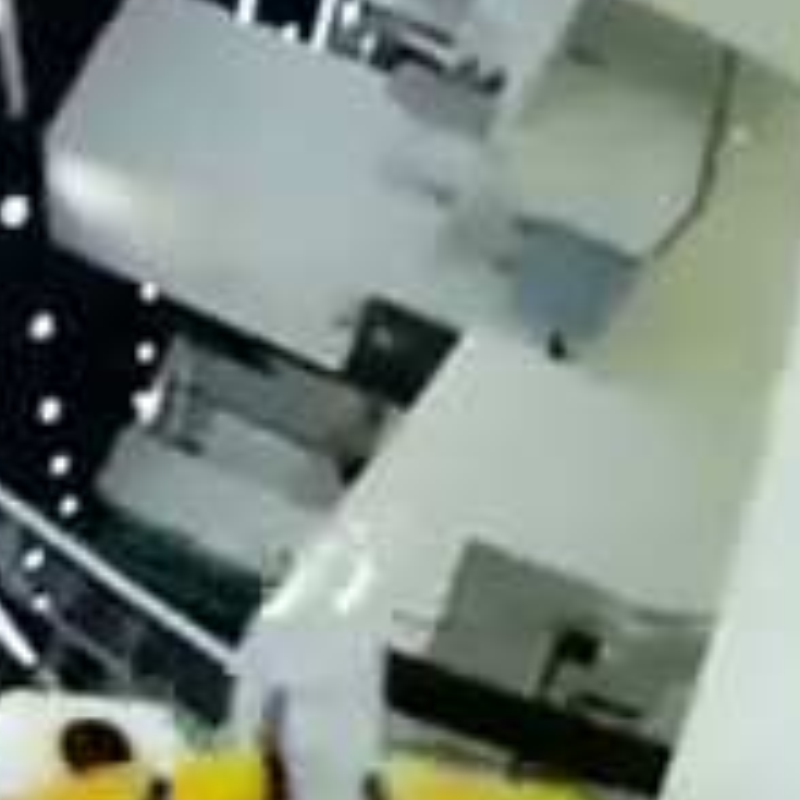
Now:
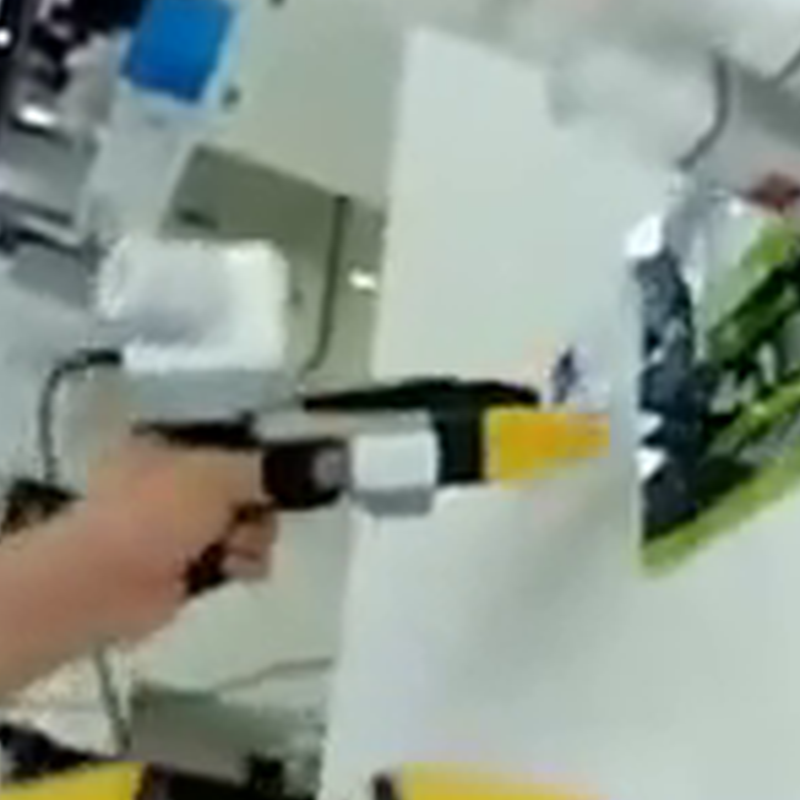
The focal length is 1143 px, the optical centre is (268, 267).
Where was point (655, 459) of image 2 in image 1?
out of view
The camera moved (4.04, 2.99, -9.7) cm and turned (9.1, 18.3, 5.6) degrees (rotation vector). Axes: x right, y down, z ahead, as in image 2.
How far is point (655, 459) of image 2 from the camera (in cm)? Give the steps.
Match in image 1: out of view, so can't triangulate
Estimated depth ≈ 40.6 cm
